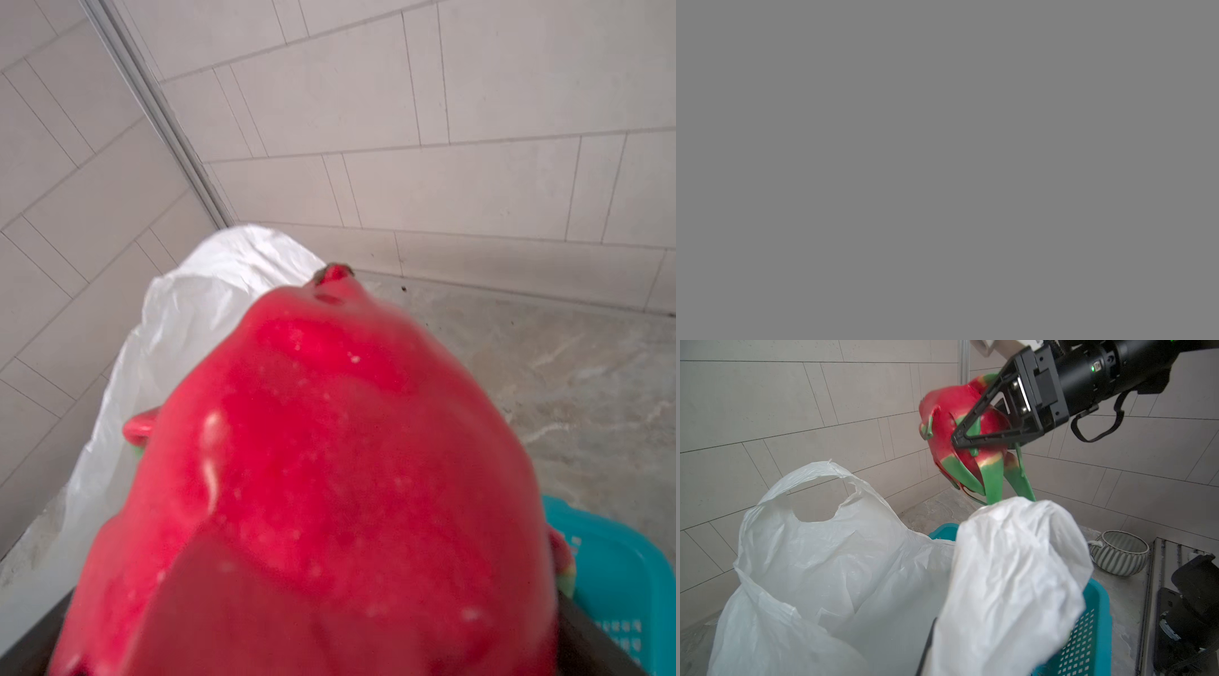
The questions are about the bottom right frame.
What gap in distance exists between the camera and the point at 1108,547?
0.458 m

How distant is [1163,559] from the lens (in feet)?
1.634

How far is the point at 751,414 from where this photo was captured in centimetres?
41.0

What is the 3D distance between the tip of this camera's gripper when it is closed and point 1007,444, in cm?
18.2

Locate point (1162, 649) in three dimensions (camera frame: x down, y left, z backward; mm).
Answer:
(223, -402, -340)

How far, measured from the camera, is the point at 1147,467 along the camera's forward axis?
0.530 metres

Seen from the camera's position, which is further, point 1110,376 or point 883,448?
point 883,448

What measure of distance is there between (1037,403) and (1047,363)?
0.031 meters

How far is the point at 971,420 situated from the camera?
0.630ft

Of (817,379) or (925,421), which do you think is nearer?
(925,421)

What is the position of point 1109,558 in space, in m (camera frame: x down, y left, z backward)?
(0.095, -0.413, -0.460)

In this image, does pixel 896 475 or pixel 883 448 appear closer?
pixel 883 448

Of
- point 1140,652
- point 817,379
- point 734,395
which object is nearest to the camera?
point 1140,652

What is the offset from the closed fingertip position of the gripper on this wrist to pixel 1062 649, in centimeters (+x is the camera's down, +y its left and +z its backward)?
(16.1, -20.9, -22.7)

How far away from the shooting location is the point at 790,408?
0.452 m

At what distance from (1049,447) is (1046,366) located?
588 mm

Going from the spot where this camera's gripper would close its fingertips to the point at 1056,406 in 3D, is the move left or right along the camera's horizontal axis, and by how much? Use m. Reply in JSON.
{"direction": "right", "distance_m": 0.110}

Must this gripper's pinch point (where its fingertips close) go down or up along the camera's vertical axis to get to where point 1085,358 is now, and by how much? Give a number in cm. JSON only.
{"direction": "up", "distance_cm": 19.2}

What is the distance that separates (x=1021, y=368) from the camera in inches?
6.89

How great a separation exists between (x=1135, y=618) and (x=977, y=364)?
2.833ft

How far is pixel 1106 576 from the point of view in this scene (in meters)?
0.482

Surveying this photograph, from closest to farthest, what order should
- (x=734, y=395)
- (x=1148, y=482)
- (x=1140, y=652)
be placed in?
(x=1140, y=652), (x=734, y=395), (x=1148, y=482)

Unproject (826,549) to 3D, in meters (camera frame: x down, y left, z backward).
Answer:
(0.038, 0.146, -0.240)

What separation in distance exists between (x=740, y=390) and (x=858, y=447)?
0.846ft

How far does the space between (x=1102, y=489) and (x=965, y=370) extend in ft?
2.129

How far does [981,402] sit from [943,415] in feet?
0.136

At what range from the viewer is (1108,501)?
620 mm
